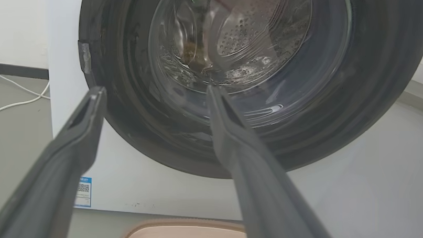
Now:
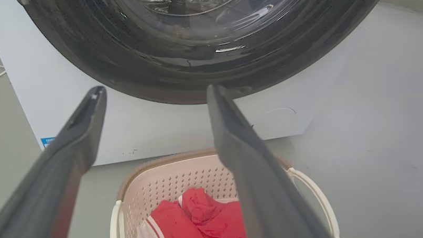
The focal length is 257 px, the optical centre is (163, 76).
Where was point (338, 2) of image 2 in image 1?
[342, 114]
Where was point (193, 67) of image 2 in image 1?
[206, 143]
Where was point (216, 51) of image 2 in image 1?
hidden
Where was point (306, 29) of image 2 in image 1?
[311, 131]
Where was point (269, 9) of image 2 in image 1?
[281, 107]
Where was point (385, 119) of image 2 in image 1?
[389, 226]
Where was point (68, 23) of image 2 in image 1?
[112, 89]
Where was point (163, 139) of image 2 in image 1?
[166, 199]
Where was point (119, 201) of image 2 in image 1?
out of view
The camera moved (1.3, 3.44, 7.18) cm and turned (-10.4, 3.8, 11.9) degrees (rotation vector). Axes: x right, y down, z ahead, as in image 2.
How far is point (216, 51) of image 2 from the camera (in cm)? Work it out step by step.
In image 1: hidden, so can't triangulate
Depth by eye: about 41.4 cm
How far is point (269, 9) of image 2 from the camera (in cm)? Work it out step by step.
In image 1: (281, 107)
Lens distortion: small
Without the rotation = (281, 107) rotated by (10.4, -3.8, -11.9) degrees = (260, 38)
Shift in y = 38 - 9 = 29 px
Pixels from centre = 38 - 76 = -38 px
Depth = (focal length * move down - pixels from centre * move ahead) / shift = (257 * 3.44 - (-38) * 7.18) / 29 = (884.08 - (-272.84)) / 29 = 1156.92 / 29 = 39.9 cm
